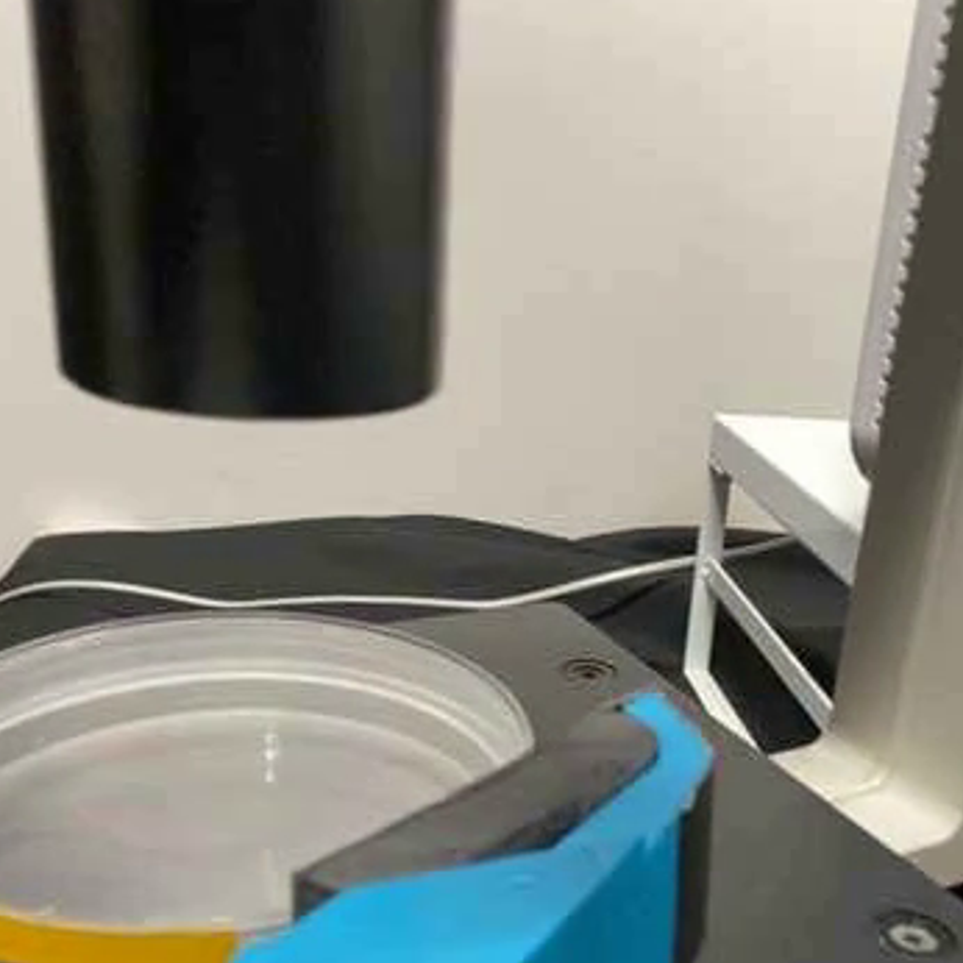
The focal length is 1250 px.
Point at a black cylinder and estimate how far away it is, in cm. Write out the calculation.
Pixel: (237, 87)
Endpoints: (48, 176), (441, 176)
Size in pixels = 441 − 48 = 393 px
True size ≈ 4.1 cm
Distance = focal length × true size / size in pixels = 1250 × 4.1 / 393 = 13.0 cm
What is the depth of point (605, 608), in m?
0.689
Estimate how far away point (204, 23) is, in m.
0.120
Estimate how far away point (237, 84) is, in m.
0.122
